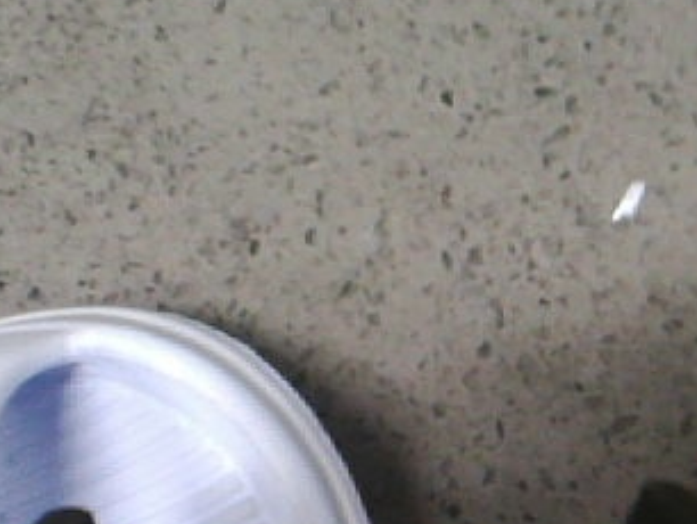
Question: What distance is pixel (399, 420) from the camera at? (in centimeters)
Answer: 17.2

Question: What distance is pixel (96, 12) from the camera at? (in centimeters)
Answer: 22.8

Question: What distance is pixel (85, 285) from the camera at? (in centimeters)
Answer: 20.2

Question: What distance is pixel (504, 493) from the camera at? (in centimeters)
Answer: 16.2

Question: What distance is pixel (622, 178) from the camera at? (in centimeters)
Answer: 17.4

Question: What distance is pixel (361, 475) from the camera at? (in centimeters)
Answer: 17.1

